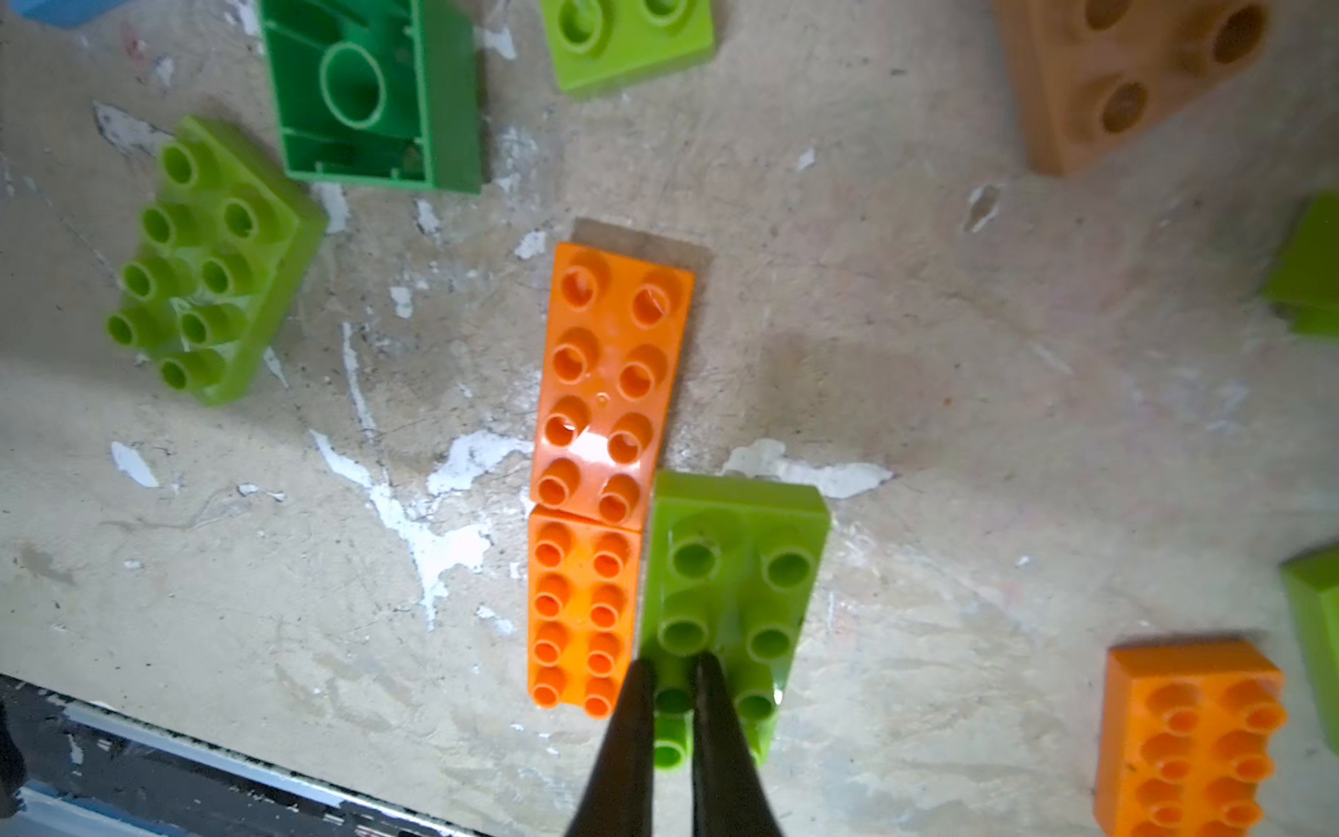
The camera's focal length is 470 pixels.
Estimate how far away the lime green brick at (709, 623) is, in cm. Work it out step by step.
Physical size ≈ 2.9 cm
Edges: (641, 617), (800, 633)
Size in the image = sqrt((800 - 641)^2 + (633 - 617)^2) = 160 px
Distance from the camera = focal length * physical size / size in the image = 470 * 2.9 / 160 = 8.5 cm
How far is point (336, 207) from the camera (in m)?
0.118
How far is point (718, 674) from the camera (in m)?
0.088
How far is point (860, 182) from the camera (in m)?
0.101
